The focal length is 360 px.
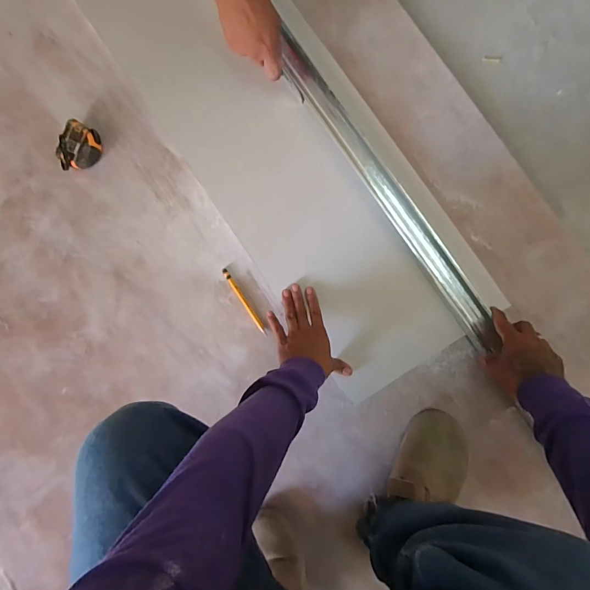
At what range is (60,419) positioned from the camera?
69.0cm

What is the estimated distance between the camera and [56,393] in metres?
0.698

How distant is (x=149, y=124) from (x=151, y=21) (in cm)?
17.4

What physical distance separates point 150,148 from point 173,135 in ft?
0.164

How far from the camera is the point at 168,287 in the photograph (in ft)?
2.240

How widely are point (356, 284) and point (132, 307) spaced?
41.9 centimetres

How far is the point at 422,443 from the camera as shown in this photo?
0.591m

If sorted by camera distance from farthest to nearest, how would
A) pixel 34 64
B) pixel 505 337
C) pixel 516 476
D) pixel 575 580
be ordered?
pixel 34 64 → pixel 516 476 → pixel 505 337 → pixel 575 580

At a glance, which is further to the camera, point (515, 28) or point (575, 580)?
point (515, 28)

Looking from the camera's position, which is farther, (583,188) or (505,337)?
(583,188)

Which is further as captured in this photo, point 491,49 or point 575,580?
point 491,49

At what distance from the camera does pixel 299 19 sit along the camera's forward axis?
642mm

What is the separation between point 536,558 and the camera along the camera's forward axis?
0.246 metres

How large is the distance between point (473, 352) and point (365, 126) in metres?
0.429

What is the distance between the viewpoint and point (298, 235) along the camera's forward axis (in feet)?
2.121

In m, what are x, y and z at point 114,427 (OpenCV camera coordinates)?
(-0.191, 0.140, 0.385)

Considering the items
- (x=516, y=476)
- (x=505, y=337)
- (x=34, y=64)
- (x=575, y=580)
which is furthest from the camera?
(x=34, y=64)

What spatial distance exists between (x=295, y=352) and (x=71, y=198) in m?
0.518

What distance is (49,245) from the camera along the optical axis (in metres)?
0.703

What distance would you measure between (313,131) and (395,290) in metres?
0.311

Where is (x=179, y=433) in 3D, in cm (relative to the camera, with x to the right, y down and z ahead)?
(-13.1, 15.7, 41.4)

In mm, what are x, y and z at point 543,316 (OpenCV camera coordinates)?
(417, 36, 611)

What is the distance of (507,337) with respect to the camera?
55.2 cm
